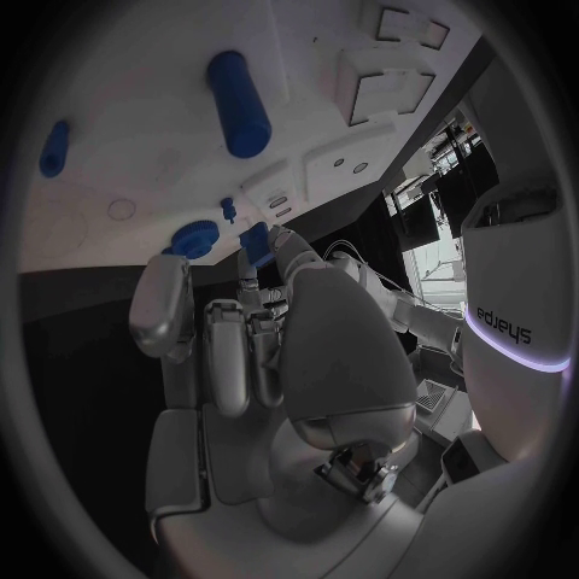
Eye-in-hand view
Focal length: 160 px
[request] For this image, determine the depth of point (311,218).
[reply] From the lens, point (311,218) is about 368 millimeters away.
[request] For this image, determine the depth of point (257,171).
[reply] From the lens, point (257,171) is about 138 millimeters away.
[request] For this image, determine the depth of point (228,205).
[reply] From the lens, point (228,205) is about 155 millimeters away.
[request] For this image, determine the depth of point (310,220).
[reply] From the lens, point (310,220) is about 376 millimeters away.
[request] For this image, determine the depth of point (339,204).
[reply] From the lens, point (339,204) is about 347 millimeters away.
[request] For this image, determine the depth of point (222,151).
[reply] From the lens, point (222,151) is about 89 millimeters away.
